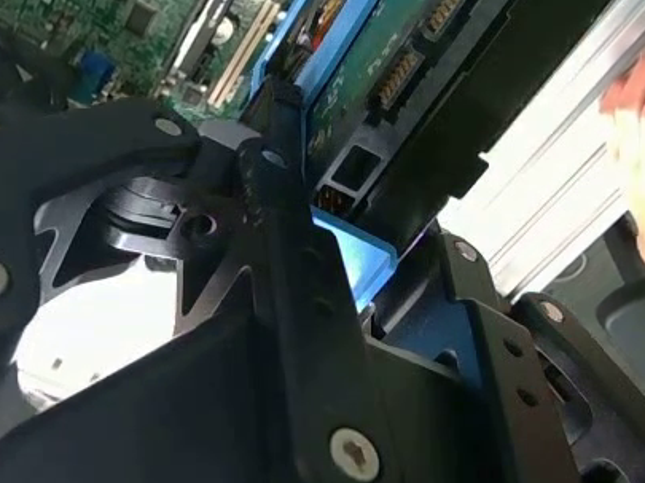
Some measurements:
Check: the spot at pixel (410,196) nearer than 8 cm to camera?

nope

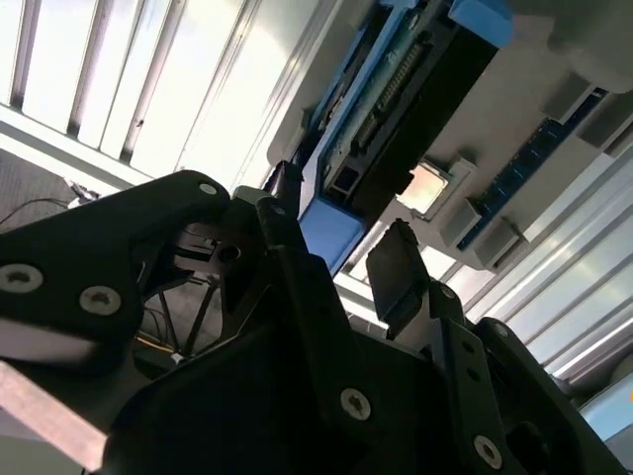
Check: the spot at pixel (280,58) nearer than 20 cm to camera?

nope

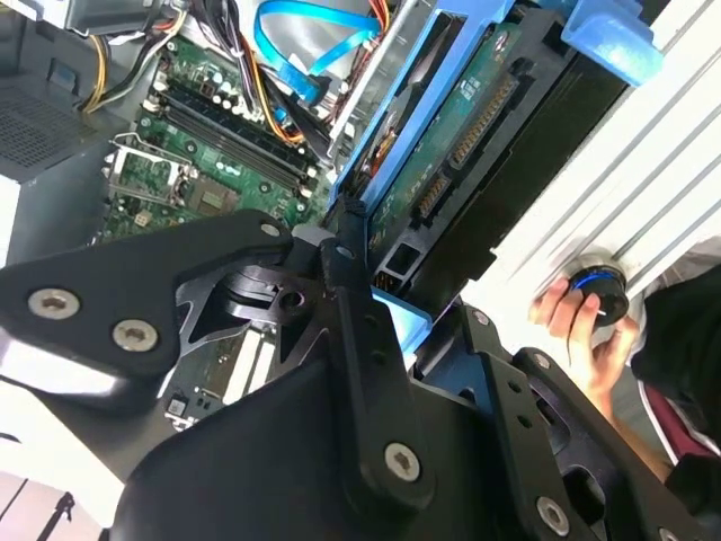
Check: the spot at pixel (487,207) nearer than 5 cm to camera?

nope

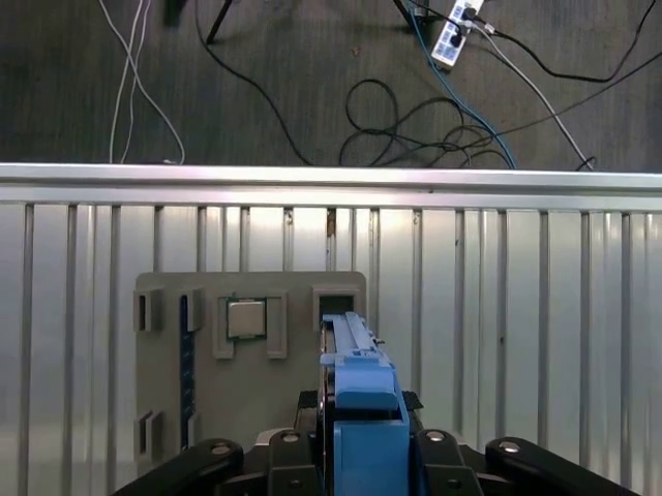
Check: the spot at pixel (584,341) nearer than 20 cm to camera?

nope

